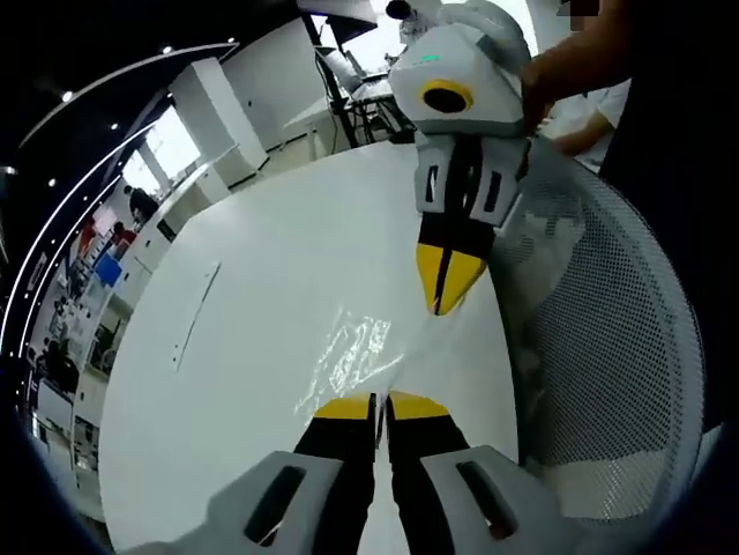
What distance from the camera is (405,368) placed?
0.264m

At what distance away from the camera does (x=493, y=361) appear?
23.6 centimetres

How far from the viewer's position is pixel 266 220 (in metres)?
0.598

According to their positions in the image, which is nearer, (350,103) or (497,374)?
(497,374)

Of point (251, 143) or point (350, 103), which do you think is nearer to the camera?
point (350, 103)

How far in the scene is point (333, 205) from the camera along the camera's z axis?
20.86 inches

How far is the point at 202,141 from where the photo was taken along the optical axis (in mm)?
2874

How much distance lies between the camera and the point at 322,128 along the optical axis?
2188mm

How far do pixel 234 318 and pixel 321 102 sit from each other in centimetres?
294.5

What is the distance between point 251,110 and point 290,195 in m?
4.599

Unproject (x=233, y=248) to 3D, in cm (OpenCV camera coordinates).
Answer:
(-37.6, -7.9, 56.8)

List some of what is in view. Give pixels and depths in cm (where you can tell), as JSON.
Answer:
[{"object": "clear bag", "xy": [368, 353]}, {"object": "table", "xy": [254, 335], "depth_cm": 35.8}]

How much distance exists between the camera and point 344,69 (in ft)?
2.201

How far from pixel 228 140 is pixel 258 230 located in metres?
3.767

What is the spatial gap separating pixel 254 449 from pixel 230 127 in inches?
169.33

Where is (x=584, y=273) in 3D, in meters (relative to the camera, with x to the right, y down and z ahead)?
(0.197, -0.004, 0.167)

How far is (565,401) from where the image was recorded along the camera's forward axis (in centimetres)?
15.7

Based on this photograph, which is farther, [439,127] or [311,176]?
[311,176]
